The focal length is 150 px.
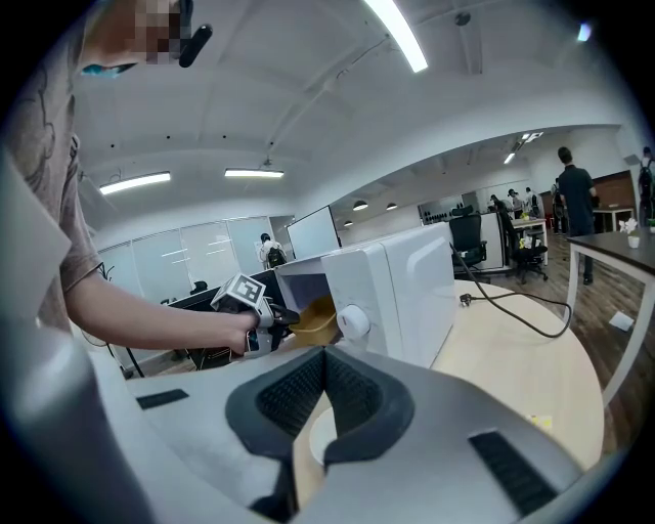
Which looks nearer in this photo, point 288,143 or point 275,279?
point 275,279

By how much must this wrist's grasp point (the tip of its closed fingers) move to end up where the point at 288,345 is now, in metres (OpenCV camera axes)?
(-0.121, 0.192, 0.349)

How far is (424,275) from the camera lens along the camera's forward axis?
0.195 m

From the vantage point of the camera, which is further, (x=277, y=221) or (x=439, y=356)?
(x=277, y=221)

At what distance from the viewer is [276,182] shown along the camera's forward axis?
12.989ft

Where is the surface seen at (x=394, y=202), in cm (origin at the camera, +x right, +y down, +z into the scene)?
(176.2, -176.9, 375.9)

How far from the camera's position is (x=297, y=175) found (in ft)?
13.111

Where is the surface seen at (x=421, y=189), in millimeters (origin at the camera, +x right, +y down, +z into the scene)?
(2250, -1910, 3196)

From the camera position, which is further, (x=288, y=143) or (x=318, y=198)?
(x=318, y=198)

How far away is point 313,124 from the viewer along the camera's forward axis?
239.5cm

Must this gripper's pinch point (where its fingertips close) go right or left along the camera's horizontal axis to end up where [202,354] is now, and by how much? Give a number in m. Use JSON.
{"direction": "left", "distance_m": 0.366}

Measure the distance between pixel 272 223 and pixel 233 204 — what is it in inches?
44.88

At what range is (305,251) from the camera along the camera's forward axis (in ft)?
9.775

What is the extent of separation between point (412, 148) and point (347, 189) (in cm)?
156.5

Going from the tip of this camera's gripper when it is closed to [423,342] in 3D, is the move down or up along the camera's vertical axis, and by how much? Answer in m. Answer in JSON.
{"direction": "down", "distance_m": 0.057}

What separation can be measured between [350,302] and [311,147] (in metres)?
4.208

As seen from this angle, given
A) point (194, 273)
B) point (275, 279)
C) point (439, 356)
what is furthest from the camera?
point (194, 273)

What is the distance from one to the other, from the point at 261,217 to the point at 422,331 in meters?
4.242

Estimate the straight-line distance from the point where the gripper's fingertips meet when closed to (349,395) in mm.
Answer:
43

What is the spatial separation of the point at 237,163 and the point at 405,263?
165.69 inches

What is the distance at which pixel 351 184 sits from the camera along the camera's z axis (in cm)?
311.8

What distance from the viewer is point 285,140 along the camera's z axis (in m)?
2.653

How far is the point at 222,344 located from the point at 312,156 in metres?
4.440

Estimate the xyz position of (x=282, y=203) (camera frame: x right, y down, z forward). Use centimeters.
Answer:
(-129.5, -186.5, 413.1)

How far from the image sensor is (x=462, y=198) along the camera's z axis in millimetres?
2738

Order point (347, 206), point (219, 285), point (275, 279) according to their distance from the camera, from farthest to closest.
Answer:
point (347, 206) → point (219, 285) → point (275, 279)

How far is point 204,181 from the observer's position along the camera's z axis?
269.5 centimetres
